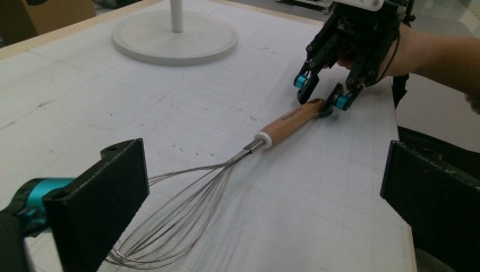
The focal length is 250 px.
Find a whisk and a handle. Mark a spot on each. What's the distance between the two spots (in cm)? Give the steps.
Whisk: at (165, 236), depth ≈ 17.6 cm
Handle: at (279, 129), depth ≈ 24.8 cm
Offset in the image plane ≈ 12.1 cm
Depth offset = 24.8 − 17.6 = 7.2 cm
Straight-line distance = √(offset in the image plane² + depth offset²) = √(12.1² + 7.2²) = 14.1 cm
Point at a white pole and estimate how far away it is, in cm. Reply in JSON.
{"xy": [176, 30], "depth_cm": 41.6}
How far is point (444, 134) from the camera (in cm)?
132.1
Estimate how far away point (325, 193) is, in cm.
22.0
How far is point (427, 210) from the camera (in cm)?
7.4
